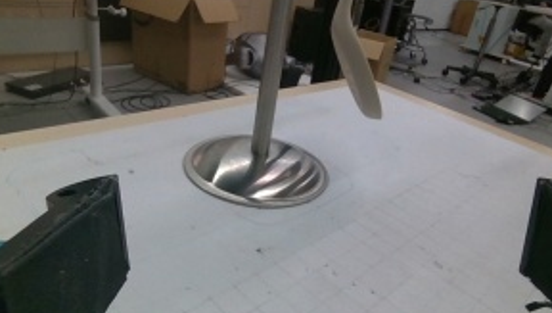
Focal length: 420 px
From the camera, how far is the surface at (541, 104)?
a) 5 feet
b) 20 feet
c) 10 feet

c

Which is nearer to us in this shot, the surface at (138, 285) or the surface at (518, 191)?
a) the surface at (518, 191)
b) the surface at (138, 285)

b

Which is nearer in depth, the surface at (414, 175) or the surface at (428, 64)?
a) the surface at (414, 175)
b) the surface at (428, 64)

a

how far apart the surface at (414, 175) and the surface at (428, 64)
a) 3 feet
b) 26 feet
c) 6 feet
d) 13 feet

d

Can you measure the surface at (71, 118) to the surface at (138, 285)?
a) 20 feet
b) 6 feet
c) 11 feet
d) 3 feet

b

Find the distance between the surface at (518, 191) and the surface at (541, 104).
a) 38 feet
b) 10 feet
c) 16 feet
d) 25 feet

b

